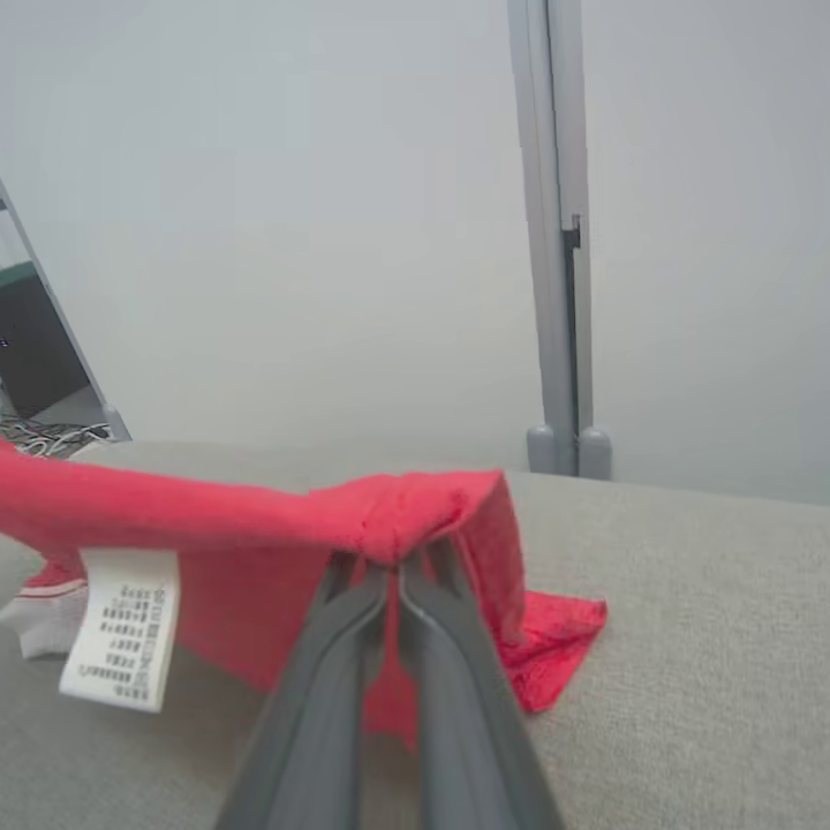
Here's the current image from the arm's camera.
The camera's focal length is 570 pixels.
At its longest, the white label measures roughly 3.1 centimetres.
